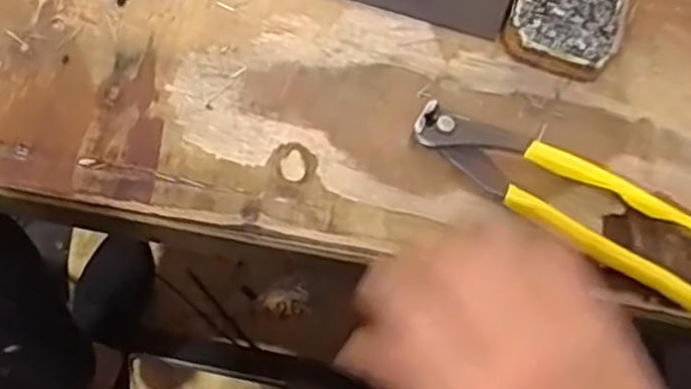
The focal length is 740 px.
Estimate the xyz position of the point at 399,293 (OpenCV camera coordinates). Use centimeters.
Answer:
(1.9, 3.9, 31.2)

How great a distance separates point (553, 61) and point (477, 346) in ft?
0.681

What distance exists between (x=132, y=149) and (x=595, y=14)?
0.920 feet

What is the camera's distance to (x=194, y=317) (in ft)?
3.496

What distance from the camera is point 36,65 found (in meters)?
0.397

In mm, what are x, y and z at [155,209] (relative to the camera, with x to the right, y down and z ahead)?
(-101, 8, 383)

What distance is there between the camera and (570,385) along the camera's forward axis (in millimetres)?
291

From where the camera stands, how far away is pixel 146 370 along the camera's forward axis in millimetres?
1029

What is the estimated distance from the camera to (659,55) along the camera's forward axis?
0.468 m

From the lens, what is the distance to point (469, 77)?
0.442m

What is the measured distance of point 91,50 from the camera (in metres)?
0.406

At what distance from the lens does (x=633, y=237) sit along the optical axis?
426 mm

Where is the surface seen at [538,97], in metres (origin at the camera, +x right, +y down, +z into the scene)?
(0.107, -0.057, 0.445)

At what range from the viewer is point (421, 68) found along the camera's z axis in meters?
0.442

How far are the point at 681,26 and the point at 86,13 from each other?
35.7 cm

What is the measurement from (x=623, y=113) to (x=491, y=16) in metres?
0.093

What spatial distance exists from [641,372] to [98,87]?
0.960ft

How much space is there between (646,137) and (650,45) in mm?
63
